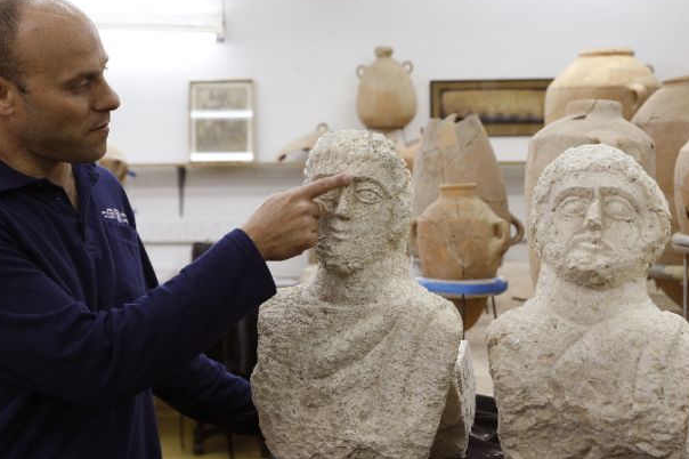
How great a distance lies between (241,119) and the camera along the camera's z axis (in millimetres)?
7759

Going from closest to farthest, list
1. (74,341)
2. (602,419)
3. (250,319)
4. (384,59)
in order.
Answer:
(74,341), (602,419), (250,319), (384,59)

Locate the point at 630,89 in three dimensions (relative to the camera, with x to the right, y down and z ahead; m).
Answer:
(1.55, -0.76, 5.26)

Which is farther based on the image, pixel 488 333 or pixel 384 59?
pixel 384 59

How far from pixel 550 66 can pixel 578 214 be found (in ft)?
19.1

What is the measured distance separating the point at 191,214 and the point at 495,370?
234 inches

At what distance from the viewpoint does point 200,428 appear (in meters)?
5.50

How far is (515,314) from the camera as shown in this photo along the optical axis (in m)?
2.36

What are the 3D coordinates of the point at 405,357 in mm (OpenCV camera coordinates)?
(148, 312, 2359)

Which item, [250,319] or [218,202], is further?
[218,202]

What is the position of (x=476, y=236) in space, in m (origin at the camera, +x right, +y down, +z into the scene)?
(0.61, 0.03, 4.49)

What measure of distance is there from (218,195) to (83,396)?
20.3ft

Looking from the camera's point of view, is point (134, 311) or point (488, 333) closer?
point (134, 311)

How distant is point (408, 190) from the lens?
7.99 feet

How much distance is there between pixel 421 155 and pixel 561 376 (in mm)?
3142

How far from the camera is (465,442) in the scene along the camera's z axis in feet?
8.23

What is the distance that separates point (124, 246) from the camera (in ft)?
7.60

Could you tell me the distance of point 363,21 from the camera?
7869 millimetres

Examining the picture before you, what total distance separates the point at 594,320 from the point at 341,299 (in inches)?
24.2

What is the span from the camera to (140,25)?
7555mm

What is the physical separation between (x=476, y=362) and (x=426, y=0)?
4.19m

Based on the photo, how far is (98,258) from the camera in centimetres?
216

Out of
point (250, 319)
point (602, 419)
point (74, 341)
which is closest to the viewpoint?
point (74, 341)
